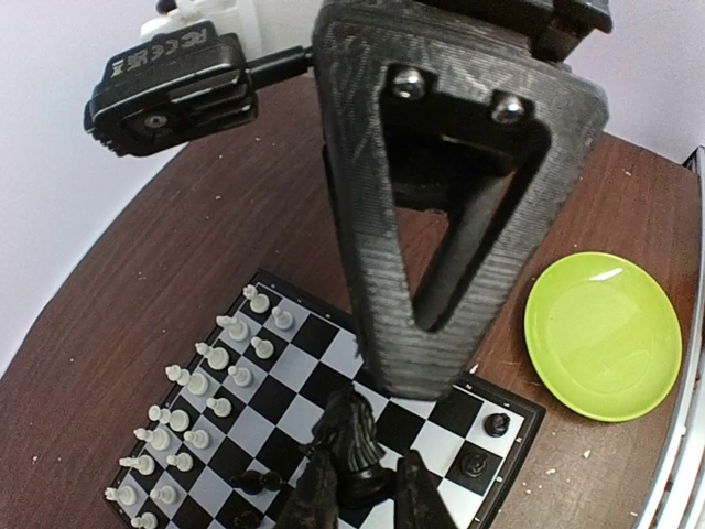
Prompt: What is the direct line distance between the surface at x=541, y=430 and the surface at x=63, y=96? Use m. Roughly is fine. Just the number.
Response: 0.65

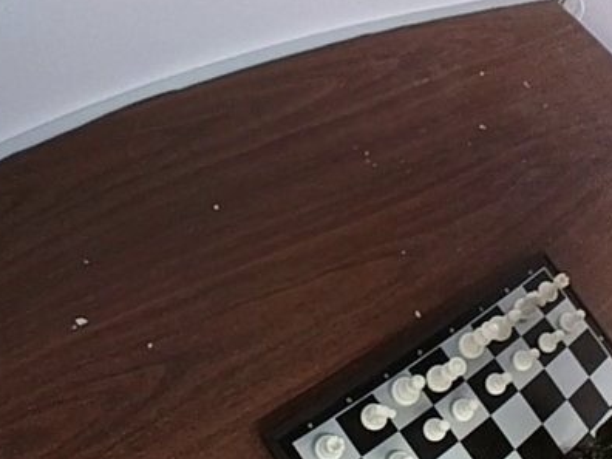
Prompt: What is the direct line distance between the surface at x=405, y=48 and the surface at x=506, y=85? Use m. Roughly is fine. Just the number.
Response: 0.12

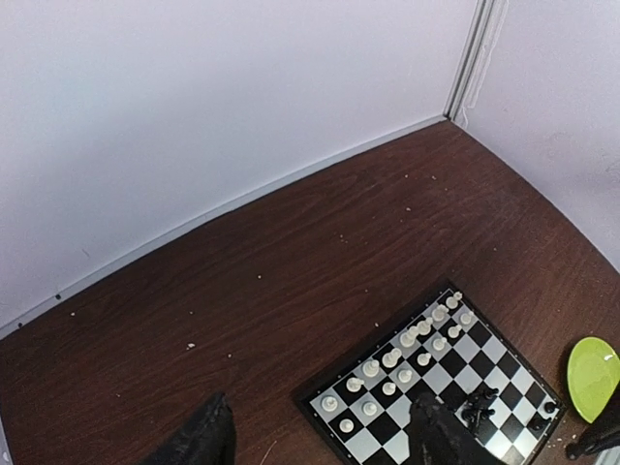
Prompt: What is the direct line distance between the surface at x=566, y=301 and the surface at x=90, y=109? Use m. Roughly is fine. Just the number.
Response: 0.77

